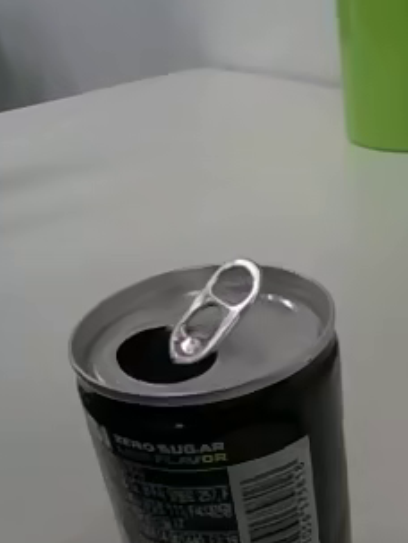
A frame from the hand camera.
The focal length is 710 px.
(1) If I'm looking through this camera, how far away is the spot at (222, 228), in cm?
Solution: 48.0 centimeters
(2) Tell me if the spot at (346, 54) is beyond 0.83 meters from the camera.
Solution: no
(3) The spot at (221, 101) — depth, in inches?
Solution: 34.0 inches
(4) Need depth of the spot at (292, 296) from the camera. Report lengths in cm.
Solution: 14.2 centimeters
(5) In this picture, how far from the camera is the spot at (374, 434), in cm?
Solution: 25.5 centimeters
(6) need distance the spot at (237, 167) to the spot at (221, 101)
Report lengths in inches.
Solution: 11.1 inches
